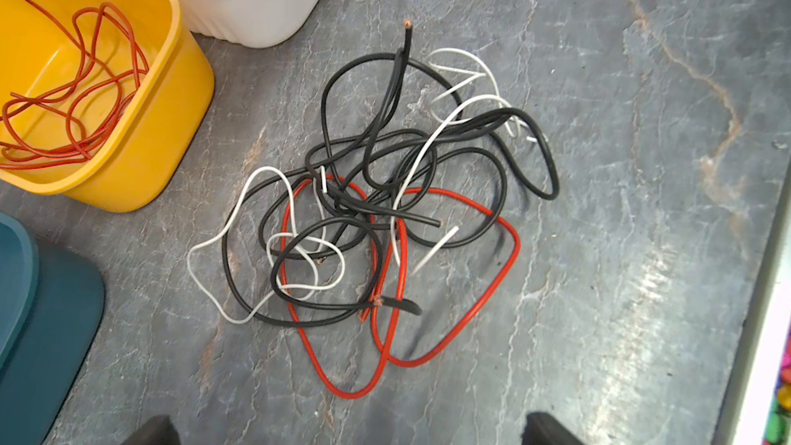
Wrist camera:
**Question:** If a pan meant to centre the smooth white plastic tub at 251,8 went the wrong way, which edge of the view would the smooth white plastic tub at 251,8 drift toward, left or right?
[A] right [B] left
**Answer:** B

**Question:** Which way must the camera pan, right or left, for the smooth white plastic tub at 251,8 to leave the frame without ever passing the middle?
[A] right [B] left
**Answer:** A

